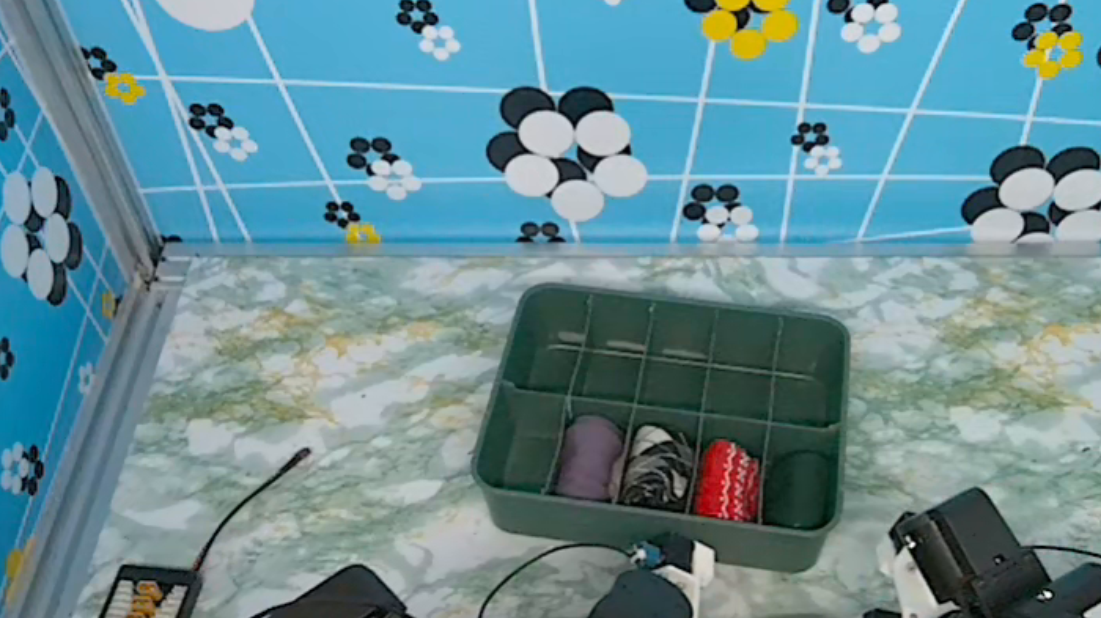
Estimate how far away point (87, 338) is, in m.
1.175
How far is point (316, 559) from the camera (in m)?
1.002
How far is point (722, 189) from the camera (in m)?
1.220
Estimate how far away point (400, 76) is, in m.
1.091
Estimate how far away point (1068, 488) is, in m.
1.037
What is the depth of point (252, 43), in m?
1.074
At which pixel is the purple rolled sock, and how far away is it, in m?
(592, 442), 0.998 m
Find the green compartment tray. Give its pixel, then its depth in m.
(719, 417), 1.008 m
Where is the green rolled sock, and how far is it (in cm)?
(796, 472), 98.7 cm
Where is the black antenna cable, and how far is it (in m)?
(299, 456), 1.067 m
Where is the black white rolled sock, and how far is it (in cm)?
(658, 464), 97.8 cm
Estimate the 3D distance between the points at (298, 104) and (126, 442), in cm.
36.2
